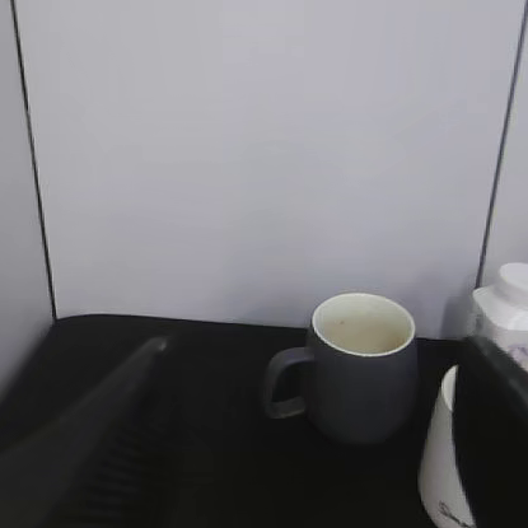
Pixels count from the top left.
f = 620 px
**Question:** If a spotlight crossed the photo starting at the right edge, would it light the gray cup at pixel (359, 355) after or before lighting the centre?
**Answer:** before

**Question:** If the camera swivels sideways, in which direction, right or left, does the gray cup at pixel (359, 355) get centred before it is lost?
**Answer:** right

